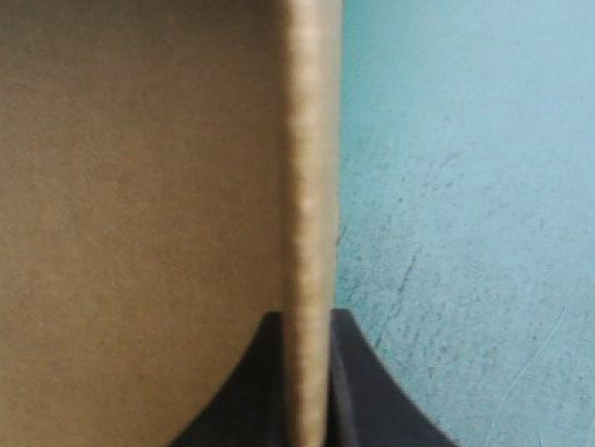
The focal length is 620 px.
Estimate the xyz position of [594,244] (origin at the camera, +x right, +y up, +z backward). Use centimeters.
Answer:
(18.1, -1.2, -38.1)

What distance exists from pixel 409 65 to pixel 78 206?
1.024 ft

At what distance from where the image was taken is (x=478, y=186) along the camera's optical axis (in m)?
0.399

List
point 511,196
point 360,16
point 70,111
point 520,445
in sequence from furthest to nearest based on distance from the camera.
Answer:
1. point 360,16
2. point 511,196
3. point 520,445
4. point 70,111

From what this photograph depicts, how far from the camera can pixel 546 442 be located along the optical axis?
0.346m

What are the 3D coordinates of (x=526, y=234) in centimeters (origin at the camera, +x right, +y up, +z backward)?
(14.2, -0.6, -38.6)

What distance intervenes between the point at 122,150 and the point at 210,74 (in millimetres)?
32

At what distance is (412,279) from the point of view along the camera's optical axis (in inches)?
15.03

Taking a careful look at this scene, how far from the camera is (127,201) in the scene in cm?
17.3

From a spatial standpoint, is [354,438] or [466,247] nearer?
[354,438]

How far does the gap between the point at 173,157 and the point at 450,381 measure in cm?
25.1

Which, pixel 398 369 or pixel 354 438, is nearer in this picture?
pixel 354 438

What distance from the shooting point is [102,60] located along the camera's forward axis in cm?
16.4

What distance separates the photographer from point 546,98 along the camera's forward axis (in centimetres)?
41.5

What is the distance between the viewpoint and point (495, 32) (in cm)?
43.6

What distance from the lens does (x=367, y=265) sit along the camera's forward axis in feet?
1.268

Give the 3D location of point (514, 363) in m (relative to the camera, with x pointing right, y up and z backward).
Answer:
(0.124, -0.080, -0.361)

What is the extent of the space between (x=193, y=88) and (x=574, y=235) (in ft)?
0.979

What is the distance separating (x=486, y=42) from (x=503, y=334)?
20.5 cm

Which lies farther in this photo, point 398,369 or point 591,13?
point 591,13

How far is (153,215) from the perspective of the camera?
0.174m

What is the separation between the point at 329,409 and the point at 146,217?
10.2cm

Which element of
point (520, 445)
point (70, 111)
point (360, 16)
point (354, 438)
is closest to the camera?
point (354, 438)
